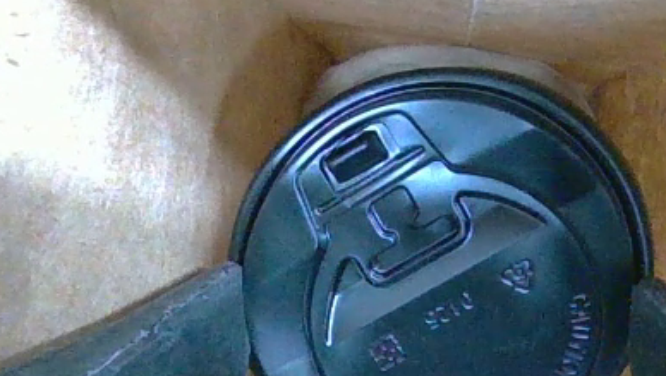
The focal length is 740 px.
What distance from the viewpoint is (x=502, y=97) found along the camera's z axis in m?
0.136

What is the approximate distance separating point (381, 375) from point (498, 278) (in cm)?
2.9

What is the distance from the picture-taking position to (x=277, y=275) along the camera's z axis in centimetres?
14.1

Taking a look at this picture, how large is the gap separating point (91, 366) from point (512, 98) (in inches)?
3.36

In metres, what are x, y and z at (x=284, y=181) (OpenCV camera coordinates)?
(-0.008, -0.001, 0.141)

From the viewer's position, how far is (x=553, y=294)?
13.3cm

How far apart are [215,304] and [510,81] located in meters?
0.066

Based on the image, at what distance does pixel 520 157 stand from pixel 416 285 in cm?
3.1

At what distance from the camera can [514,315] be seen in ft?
0.442

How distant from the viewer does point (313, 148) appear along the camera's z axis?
14.0 cm

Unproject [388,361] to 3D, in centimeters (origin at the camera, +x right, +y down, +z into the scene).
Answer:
(1.1, 3.3, 13.9)

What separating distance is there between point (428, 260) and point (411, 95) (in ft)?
0.102

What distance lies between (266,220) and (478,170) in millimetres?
40

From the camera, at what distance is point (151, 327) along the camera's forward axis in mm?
100

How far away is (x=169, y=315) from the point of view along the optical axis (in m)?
0.106

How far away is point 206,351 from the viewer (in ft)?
0.344

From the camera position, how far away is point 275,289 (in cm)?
14.1

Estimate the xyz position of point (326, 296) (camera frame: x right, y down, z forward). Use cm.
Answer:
(-0.1, 2.0, 14.0)
